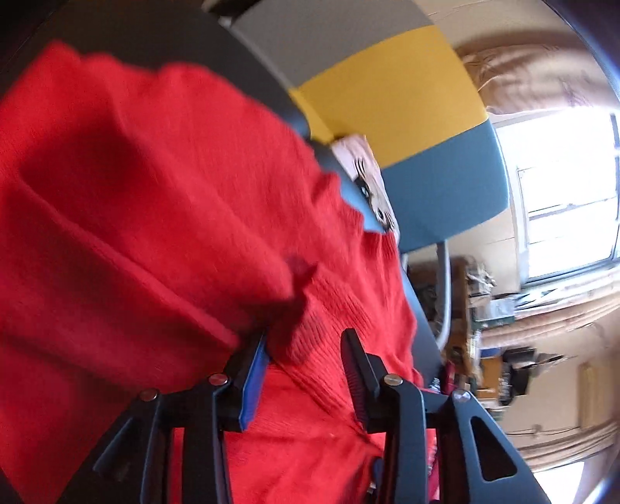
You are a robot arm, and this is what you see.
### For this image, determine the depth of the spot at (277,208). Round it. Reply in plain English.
In this image, the depth of the spot at (277,208) is roughly 17 cm.

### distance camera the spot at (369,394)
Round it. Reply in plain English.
From the viewpoint of this photo, the spot at (369,394) is 8 cm away.

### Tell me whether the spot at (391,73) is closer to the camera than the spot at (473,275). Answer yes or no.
Yes.

